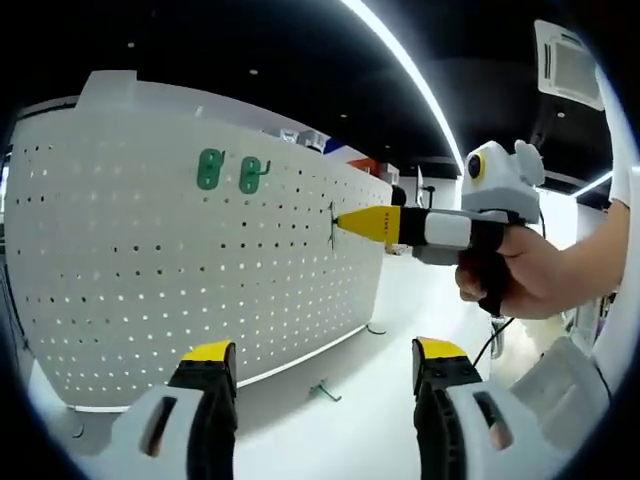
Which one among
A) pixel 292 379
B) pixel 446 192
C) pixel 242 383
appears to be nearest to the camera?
pixel 242 383

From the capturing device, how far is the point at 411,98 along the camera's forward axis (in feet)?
7.438

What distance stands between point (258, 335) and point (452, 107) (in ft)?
11.492

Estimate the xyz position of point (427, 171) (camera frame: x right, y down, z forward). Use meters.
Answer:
(2.712, -1.885, 4.747)

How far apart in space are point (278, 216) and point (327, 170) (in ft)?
0.379

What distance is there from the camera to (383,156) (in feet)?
14.137

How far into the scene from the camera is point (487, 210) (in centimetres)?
13.4

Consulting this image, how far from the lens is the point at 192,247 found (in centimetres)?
19.8

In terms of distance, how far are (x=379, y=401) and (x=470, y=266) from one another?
0.264m

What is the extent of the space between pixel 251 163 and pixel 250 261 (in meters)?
0.121

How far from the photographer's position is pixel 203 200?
19.8 cm

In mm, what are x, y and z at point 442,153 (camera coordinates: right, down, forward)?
(2637, -1998, 3789)

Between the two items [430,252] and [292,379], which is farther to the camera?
[292,379]

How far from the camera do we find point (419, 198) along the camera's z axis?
1959mm

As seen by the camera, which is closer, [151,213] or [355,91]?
[151,213]

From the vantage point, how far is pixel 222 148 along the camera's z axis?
0.198 metres

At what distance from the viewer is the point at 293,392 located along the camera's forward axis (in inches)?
10.98

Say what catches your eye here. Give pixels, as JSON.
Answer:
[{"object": "hook", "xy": [333, 224]}, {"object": "white table", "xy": [360, 430]}]
